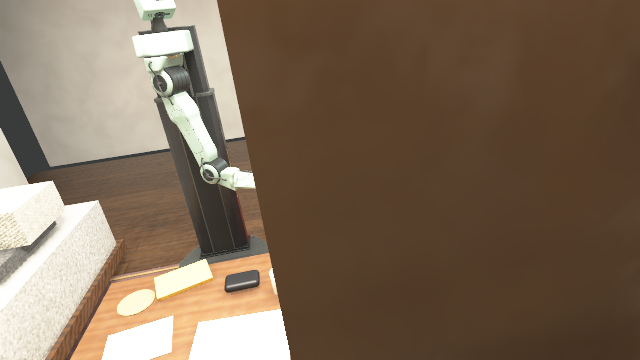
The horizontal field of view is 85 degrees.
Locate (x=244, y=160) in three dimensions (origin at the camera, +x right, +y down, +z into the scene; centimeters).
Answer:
(-86.7, -22.4, 402.4)

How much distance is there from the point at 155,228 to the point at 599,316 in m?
2.977

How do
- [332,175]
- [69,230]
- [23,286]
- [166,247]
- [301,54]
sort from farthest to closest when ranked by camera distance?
[166,247] → [69,230] → [23,286] → [332,175] → [301,54]

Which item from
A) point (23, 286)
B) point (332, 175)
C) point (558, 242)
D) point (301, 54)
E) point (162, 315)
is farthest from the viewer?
point (23, 286)

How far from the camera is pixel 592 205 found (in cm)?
24.6

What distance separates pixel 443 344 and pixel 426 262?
8.6cm

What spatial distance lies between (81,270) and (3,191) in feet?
1.867

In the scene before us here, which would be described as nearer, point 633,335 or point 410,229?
point 410,229

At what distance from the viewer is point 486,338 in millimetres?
284

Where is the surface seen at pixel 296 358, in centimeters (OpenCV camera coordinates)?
(-1.7, 13.0, 25.5)

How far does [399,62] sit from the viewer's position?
7.18 inches

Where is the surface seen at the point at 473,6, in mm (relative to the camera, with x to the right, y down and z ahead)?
(78, -88, 178)

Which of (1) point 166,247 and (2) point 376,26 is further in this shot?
(1) point 166,247

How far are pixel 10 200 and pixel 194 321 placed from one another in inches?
48.68

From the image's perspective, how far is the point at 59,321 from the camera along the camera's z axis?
5.597ft

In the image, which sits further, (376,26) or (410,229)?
(410,229)

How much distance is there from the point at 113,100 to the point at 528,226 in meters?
5.103

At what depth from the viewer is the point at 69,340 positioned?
1709 mm

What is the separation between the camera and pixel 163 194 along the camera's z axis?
340.6 centimetres

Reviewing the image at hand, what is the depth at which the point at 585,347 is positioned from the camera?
0.313m

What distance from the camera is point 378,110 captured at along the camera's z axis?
191 millimetres

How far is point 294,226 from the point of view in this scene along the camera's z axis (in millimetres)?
211

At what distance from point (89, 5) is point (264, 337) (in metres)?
4.496
